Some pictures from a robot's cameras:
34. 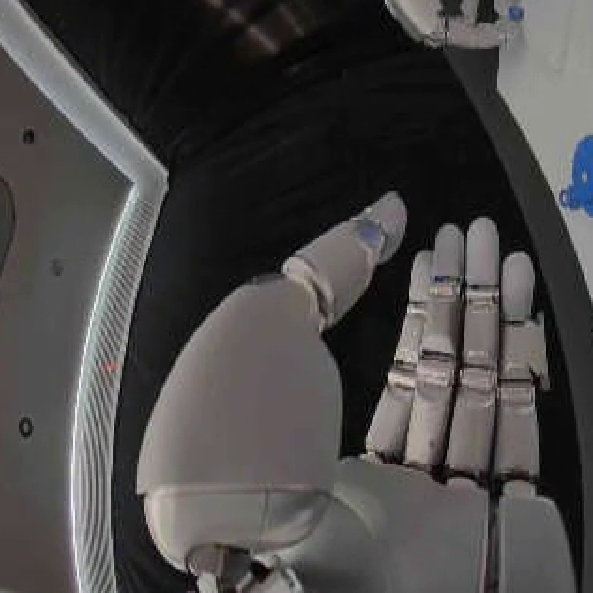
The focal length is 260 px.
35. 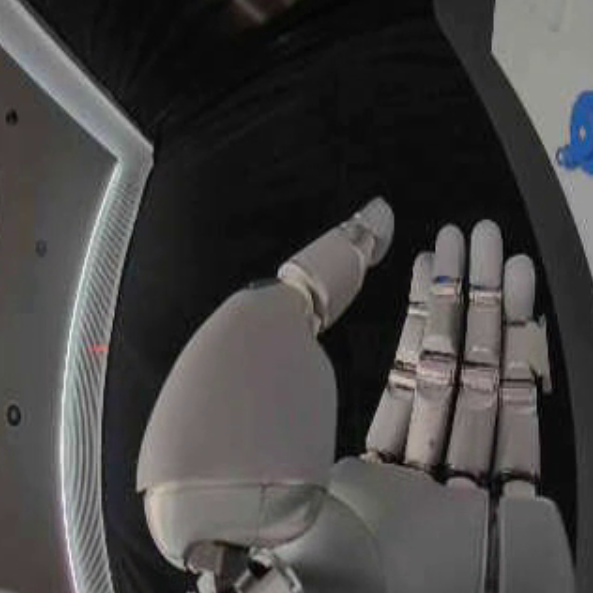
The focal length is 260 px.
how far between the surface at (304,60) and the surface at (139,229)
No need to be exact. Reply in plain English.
Straight-line distance, the surface at (304,60) to the surface at (139,229): 1.2 m.
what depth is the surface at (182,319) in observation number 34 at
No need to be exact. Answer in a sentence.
The camera is separated from the surface at (182,319) in observation number 34 by 1.1 m.
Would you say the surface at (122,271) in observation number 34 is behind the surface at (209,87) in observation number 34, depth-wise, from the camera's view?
Yes
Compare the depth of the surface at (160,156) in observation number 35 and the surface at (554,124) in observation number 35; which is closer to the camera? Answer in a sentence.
Between the surface at (160,156) in observation number 35 and the surface at (554,124) in observation number 35, the one more in the foreground is the surface at (554,124) in observation number 35.
